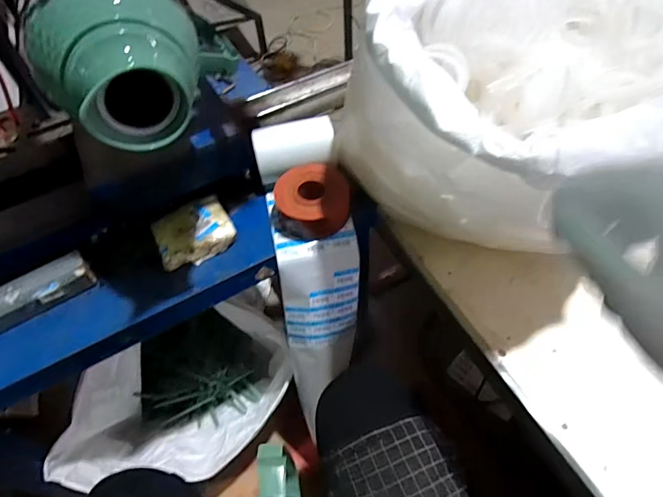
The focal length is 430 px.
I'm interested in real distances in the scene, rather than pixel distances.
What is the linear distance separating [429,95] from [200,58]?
0.228 meters

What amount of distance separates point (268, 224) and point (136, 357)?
0.427 metres

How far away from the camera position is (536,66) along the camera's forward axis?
1.295 feet

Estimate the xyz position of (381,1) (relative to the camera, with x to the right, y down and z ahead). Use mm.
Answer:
(43, -215, 361)

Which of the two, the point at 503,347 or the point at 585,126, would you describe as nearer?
the point at 585,126

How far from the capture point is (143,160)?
1.886 ft

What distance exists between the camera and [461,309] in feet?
1.943

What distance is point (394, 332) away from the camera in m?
1.112

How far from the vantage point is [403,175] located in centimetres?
46.3

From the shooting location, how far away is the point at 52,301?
20.50 inches

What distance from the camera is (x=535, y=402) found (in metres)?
0.502

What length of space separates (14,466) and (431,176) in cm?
134.1

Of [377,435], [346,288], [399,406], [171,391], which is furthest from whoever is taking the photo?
[399,406]

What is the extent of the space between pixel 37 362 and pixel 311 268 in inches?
13.40

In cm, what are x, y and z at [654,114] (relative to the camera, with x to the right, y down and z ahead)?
(26.2, -10.9, 34.8)

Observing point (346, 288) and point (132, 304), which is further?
point (346, 288)

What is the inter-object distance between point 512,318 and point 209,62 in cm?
47.6

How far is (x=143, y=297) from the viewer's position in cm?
54.2

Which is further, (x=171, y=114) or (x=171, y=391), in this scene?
(x=171, y=391)

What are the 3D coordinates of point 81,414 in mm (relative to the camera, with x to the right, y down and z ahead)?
(-400, 265, 689)

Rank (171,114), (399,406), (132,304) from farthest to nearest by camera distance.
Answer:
1. (399,406)
2. (132,304)
3. (171,114)

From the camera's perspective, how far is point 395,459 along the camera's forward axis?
0.436 metres

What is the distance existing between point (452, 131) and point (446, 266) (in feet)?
1.014
